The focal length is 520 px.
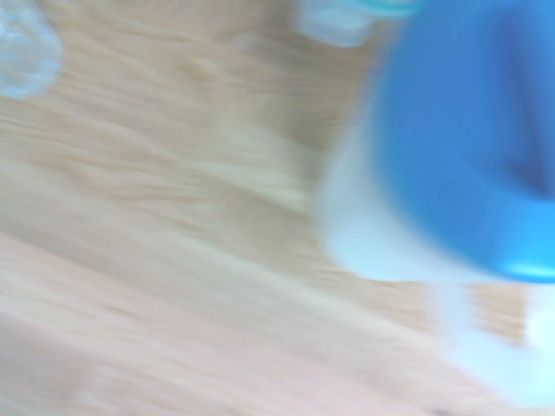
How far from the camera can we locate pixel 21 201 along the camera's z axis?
399mm

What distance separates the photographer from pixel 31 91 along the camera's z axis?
40.1 cm

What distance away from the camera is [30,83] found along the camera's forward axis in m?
0.40

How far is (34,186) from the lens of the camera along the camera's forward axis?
1.312ft

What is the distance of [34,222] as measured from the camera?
0.40 metres

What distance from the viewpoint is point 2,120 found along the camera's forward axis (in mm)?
400

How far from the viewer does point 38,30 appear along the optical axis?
1.317 feet

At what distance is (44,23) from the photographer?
40.2 cm
